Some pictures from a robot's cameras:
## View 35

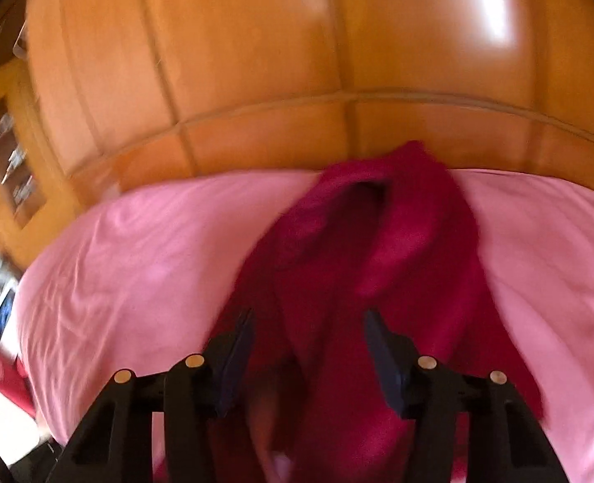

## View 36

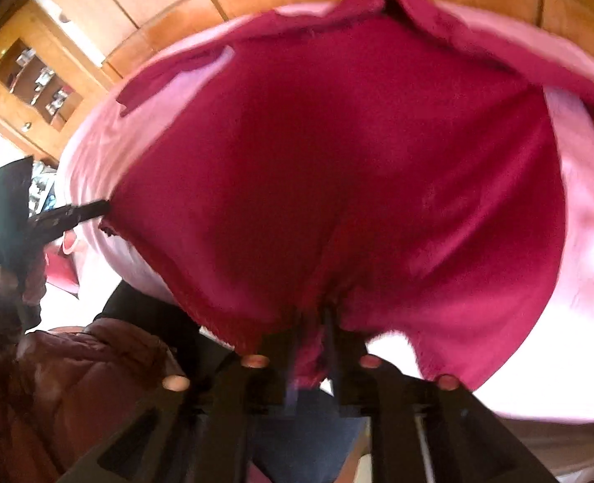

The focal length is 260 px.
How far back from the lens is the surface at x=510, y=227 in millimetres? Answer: 103
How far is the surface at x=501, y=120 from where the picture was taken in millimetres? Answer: 113
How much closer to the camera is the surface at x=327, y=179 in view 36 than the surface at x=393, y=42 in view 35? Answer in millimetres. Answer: 181
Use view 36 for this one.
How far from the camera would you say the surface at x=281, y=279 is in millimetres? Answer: 139
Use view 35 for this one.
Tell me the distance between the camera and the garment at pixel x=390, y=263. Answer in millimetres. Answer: 193
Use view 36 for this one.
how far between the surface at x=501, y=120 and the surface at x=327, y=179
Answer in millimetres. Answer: 128
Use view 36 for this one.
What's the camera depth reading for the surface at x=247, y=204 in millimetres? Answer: 152
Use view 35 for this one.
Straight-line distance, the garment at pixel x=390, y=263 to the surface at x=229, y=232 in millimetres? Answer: 247
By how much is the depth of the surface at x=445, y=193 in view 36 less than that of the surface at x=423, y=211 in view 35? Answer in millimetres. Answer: 105
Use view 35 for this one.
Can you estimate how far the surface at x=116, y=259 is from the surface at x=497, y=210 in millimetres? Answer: 633
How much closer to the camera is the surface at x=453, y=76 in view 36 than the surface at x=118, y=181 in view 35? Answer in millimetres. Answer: 550
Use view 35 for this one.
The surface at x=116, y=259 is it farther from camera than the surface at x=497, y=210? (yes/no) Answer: yes
